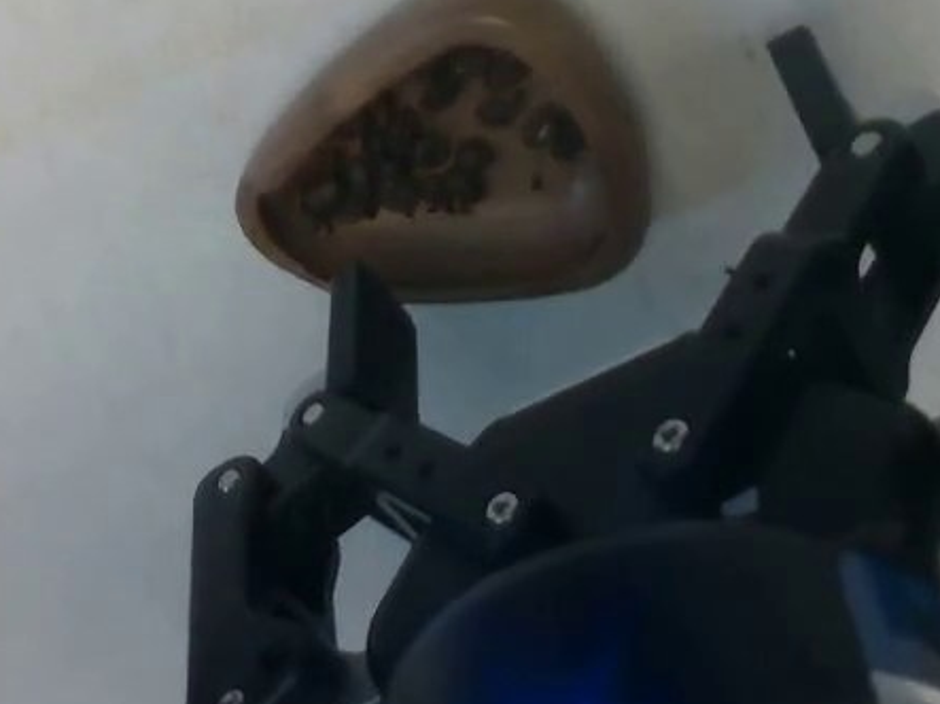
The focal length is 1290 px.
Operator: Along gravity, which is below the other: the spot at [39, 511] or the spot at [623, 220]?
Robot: The spot at [39, 511]
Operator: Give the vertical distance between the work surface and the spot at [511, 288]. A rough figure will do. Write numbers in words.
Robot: Nineteen millimetres
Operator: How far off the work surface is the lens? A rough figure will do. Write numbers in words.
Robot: Two hundred fifty-three millimetres
